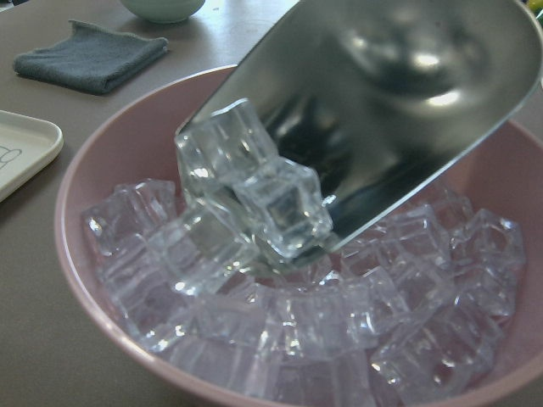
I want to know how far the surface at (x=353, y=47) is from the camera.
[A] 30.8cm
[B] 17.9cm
[B]
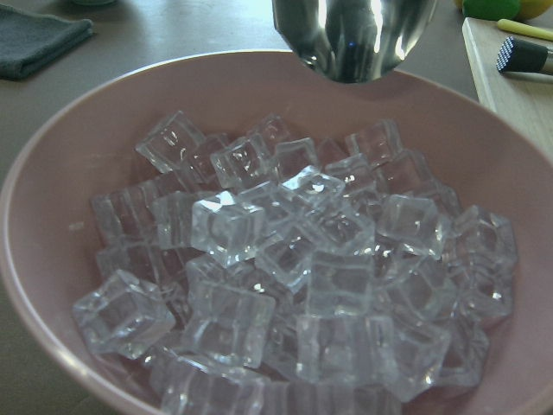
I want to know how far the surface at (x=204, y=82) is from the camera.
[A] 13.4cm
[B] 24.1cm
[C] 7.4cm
[B]
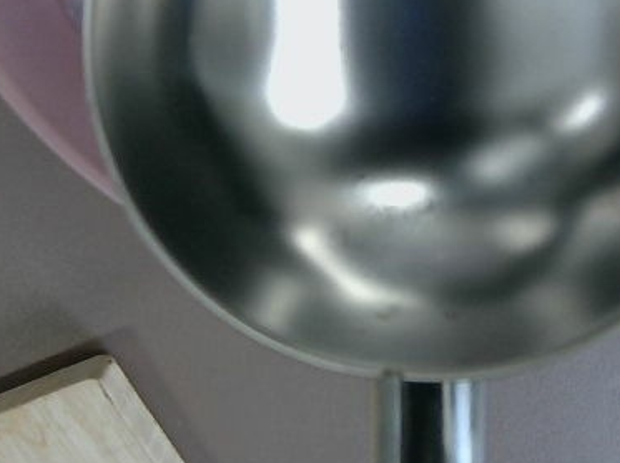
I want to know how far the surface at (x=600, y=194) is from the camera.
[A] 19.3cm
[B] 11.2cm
[B]
